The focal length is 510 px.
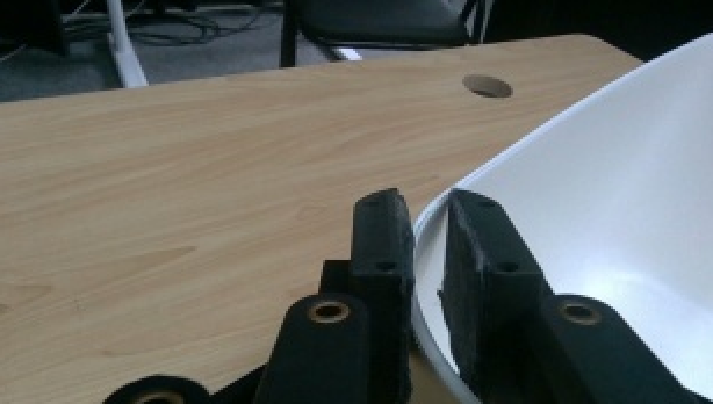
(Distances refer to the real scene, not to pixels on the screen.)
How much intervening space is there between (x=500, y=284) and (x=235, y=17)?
221.1 centimetres

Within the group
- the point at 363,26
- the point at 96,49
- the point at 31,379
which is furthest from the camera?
the point at 96,49

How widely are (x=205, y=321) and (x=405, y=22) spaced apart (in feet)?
3.138

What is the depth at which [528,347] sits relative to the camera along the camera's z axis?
7.3cm

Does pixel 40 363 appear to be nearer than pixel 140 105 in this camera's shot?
Yes

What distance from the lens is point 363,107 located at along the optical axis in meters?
0.433

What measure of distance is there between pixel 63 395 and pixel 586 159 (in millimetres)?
243

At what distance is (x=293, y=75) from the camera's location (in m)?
0.463

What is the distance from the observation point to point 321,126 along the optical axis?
0.401 m

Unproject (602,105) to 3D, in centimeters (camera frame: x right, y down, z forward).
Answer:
(9.8, -3.8, 19.8)

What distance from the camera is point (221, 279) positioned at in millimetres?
271

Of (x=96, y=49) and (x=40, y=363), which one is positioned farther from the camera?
(x=96, y=49)

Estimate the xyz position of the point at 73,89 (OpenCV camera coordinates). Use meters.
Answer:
(-0.840, -0.334, 1.539)

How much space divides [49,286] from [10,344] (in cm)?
3.5

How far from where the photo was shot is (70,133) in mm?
360

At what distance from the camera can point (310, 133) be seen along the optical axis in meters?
0.391

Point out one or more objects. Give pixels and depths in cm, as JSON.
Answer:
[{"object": "bin", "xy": [674, 172], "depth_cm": 25.1}]

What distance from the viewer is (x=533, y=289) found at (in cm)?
7.4
